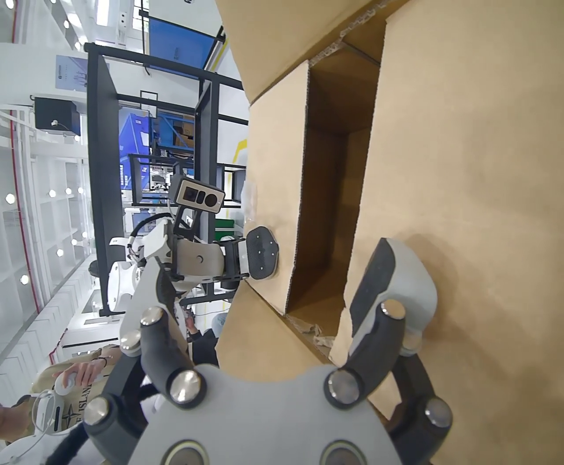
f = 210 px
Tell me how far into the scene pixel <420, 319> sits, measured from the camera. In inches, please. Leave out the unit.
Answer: 3.0
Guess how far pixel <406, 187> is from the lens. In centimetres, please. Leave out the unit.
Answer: 10.7
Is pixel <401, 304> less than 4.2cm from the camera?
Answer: No.
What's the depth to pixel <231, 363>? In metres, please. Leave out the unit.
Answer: 0.264
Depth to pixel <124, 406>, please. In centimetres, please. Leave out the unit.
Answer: 6.3
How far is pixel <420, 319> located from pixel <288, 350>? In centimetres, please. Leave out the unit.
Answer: 14.6
